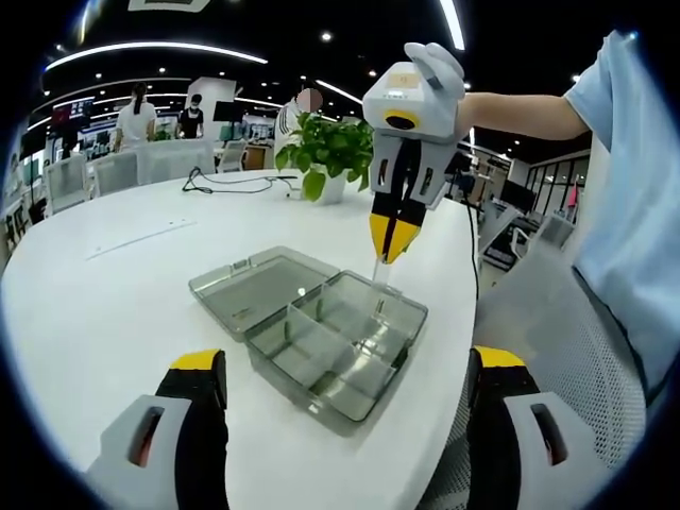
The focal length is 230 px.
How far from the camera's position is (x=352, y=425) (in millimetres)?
147

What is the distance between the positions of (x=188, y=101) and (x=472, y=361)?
5.708 m

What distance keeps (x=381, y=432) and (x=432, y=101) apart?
25.9 centimetres

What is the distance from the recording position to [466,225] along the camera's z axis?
3.020ft

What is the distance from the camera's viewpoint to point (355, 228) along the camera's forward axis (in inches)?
22.37

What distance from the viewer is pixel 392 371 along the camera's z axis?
0.494 ft

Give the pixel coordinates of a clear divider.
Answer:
(376, 289)

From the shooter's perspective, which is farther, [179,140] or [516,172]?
[516,172]

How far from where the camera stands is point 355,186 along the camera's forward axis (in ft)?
3.757

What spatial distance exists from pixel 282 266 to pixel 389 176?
18.7 centimetres

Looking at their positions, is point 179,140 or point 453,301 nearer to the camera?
point 453,301

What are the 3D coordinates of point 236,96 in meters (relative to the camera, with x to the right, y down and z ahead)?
(-2.637, -3.796, 3.936)

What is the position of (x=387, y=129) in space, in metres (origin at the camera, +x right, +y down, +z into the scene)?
(0.038, -0.114, 0.181)

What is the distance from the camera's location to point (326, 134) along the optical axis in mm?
615

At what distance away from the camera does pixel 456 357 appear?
0.766 ft

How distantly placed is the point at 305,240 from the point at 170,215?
0.367 metres

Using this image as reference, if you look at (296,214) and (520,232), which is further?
(520,232)

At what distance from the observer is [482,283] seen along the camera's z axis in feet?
6.711
